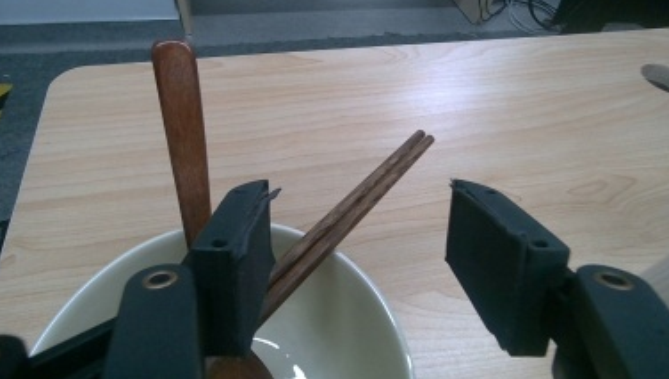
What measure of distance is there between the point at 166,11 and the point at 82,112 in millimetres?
1192

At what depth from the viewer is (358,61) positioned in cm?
34.6

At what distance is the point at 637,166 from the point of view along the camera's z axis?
301mm

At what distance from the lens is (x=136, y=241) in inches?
8.50

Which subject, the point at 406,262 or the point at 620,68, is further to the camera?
the point at 620,68

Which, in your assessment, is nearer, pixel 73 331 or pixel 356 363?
pixel 73 331

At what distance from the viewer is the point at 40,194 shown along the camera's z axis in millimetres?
227

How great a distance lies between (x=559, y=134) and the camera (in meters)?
0.315

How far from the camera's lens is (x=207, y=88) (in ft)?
0.996

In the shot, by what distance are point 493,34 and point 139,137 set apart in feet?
5.306

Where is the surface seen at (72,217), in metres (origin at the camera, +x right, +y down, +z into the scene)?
(-0.154, 0.017, 0.220)

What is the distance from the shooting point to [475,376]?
19.3cm

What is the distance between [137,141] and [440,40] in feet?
4.750

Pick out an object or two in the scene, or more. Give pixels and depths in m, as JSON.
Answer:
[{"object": "wooden spoon", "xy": [182, 136], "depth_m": 0.145}, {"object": "chopsticks", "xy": [347, 212], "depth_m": 0.154}]

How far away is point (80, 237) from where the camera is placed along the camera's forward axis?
214 millimetres

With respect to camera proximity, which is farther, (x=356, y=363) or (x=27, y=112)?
(x=27, y=112)

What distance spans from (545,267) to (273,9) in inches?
64.21

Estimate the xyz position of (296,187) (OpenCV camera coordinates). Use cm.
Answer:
(-2.5, -0.1, 25.3)
